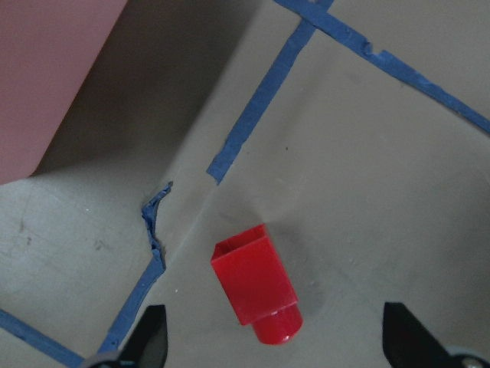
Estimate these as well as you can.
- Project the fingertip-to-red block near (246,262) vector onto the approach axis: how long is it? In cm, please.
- 1.5 centimeters.
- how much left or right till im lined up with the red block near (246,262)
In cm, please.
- Left: 1.2 centimeters.
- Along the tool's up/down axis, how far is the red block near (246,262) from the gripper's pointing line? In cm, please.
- Up: 1.8 centimeters.
